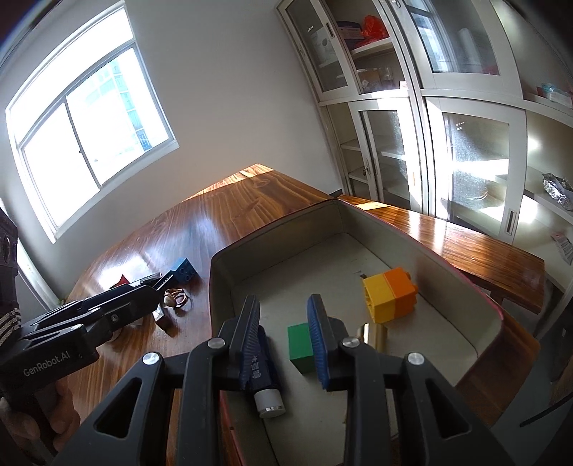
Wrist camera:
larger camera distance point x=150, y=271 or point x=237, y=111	point x=237, y=111
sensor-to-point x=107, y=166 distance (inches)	43.7
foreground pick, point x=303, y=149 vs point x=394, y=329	point x=394, y=329
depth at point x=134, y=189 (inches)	46.2
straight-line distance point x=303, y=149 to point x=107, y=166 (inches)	56.0
